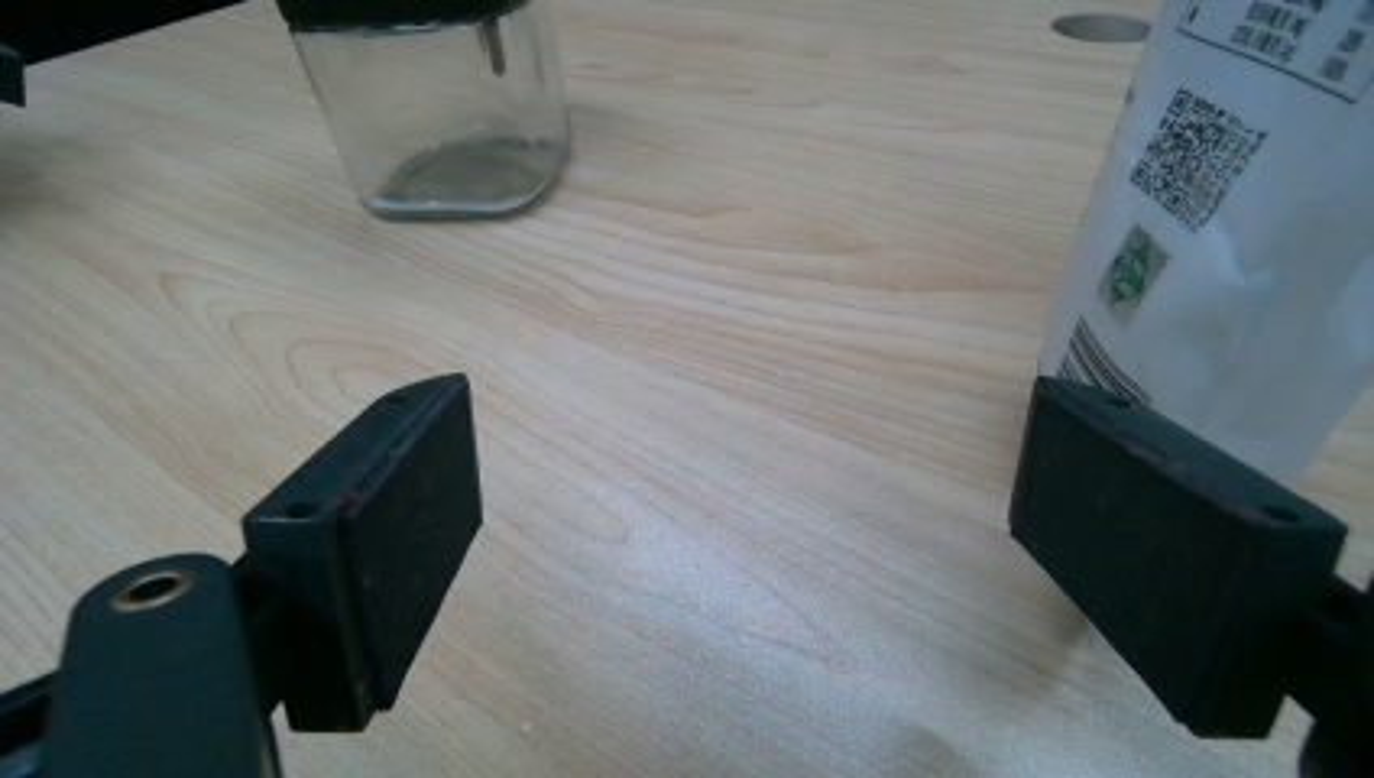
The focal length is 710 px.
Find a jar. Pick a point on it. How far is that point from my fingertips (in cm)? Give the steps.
Where the fingertips would meet: at (741, 430), depth ≈ 11.2 cm
Jar: at (439, 111), depth ≈ 22.0 cm
Forward = object depth - fingertip depth = 22.0 - 11.2 = 10.8 cm
Right of the fingertips ≈ -8.6 cm
Down from the fingertips ≈ -9.3 cm
Distance = √(forward² + right² + down²) = √(10.8² + (-8.6)² + (-9.3)²) = 16.6 cm
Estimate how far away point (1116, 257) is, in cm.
11.6
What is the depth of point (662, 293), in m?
0.212
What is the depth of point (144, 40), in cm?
45.7
